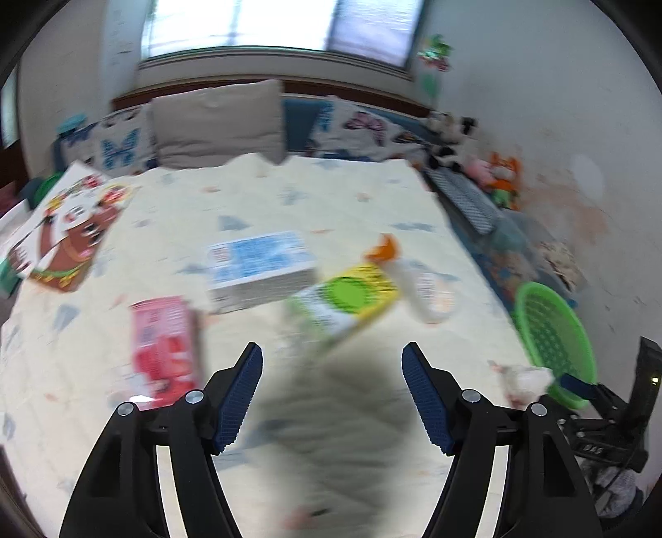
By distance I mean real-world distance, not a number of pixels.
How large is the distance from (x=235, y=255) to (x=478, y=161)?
128.5cm

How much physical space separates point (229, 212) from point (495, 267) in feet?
3.11

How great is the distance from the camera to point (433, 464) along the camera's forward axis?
6.90 inches

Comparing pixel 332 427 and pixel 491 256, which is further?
pixel 491 256

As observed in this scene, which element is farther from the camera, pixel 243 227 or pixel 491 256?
pixel 491 256

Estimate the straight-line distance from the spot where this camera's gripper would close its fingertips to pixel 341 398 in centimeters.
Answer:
10.6

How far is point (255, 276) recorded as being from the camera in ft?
0.76

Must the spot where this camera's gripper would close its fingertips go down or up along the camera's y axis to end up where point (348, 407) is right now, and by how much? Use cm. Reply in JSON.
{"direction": "down", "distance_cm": 7.7}

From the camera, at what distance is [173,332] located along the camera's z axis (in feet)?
0.61

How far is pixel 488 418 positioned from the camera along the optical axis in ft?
0.19

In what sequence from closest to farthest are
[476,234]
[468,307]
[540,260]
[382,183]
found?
[468,307], [382,183], [540,260], [476,234]

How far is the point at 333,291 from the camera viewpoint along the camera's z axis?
23.2 cm

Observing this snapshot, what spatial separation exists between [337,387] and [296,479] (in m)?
0.09

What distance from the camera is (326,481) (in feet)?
0.52

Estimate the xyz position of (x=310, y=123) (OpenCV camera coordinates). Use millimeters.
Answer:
(-93, -735, 1025)

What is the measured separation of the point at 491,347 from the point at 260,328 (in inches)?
11.18

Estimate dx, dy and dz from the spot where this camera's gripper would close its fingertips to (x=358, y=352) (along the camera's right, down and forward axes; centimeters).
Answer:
(2.8, 3.6, 11.5)

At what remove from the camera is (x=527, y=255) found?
698mm

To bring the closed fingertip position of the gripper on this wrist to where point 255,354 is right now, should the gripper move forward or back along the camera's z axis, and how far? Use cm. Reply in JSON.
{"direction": "back", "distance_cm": 2.7}

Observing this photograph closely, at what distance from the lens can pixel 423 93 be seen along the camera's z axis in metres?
1.35

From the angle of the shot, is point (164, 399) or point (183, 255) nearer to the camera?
point (164, 399)

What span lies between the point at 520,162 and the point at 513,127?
0.19 metres

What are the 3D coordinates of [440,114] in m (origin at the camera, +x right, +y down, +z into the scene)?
(0.621, -0.944, 1.119)

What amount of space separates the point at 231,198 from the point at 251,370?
353mm

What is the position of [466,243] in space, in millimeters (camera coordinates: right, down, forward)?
(608, -171, 1014)

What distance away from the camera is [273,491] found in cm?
14.5

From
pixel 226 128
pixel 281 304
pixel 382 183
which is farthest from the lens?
pixel 226 128
